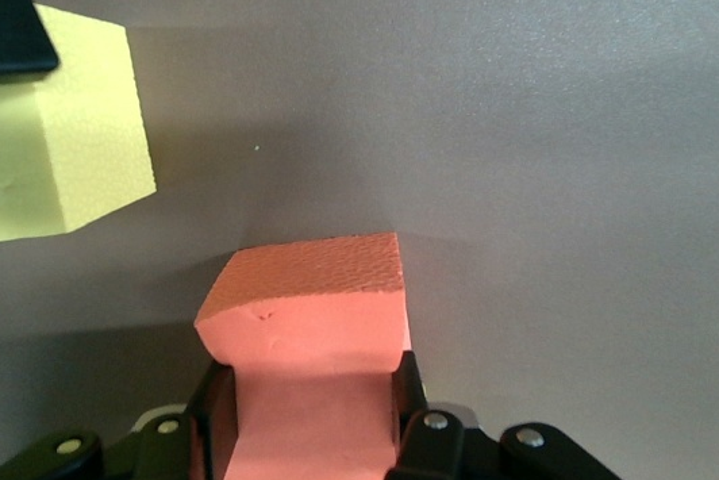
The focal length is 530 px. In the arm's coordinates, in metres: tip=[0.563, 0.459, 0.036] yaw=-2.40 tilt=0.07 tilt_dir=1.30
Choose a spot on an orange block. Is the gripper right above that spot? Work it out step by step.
Orange block: pixel (306, 326)
Spot straight below the gripper: (314, 376)
Offset right in the image: about 0.002 m
Offset up in the image: about 0.027 m
Image right, in the arm's axes = (cos(yaw), sin(yaw)) = (cos(-2.40), sin(-2.40)) = (-0.737, -0.675)
Image up, in the arm's axes = (-sin(yaw), cos(yaw)) = (0.675, -0.737)
Move = offset right * image right + offset up * image up = 0.002 * (-0.737, -0.675) + 0.027 * (0.675, -0.737) = (0.017, -0.021) m
Goal = tip + move = (0.563, 0.459) + (0.017, -0.021) = (0.580, 0.438) m
Distance to move = sqrt(0.017^2 + (-0.021)^2) = 0.027 m
Lined up (within 0.02 m)? 0.027 >= 0.02, so no
